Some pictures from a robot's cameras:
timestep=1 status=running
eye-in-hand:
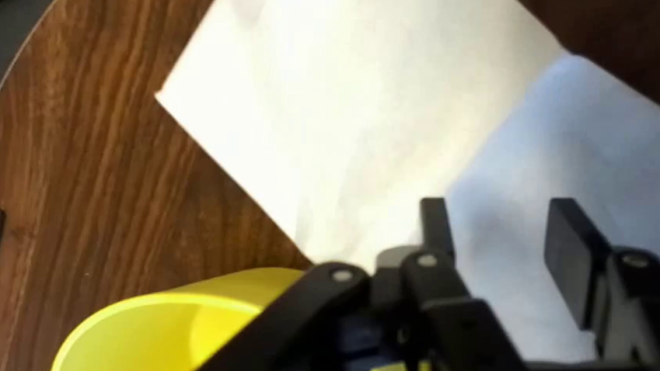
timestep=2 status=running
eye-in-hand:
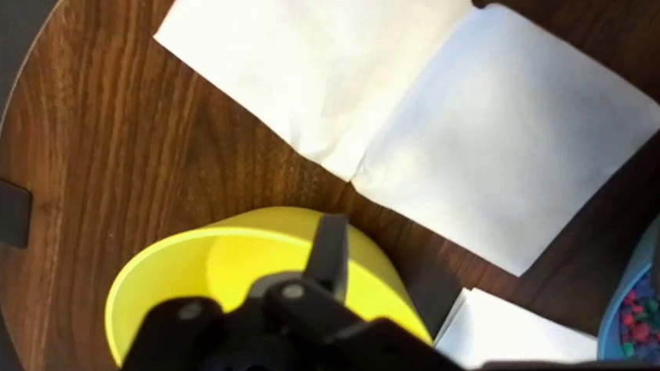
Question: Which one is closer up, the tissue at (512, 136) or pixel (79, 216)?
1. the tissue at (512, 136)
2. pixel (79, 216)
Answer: 1.

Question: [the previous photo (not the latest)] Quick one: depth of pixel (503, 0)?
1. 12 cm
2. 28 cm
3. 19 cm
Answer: 3.

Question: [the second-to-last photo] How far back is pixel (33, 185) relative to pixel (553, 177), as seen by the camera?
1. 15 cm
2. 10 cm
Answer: 2.

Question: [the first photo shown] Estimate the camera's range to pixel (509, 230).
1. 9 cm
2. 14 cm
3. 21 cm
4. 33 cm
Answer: 3.

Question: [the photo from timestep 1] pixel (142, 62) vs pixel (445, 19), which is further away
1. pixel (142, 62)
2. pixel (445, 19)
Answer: 1.

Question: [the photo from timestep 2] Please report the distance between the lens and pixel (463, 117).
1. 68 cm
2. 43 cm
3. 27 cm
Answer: 3.

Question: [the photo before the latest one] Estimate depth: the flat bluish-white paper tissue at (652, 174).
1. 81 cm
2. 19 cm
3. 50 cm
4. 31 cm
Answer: 2.

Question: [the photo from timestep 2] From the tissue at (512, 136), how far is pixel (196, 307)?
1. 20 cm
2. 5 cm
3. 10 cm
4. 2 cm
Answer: 1.

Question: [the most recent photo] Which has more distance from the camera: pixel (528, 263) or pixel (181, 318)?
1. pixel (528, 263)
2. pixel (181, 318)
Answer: 1.

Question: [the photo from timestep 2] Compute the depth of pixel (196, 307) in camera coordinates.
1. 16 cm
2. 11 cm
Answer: 2.

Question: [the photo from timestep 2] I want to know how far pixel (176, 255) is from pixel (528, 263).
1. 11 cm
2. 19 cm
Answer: 2.

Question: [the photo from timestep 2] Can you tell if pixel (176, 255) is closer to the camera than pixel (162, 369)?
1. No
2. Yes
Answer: 1.

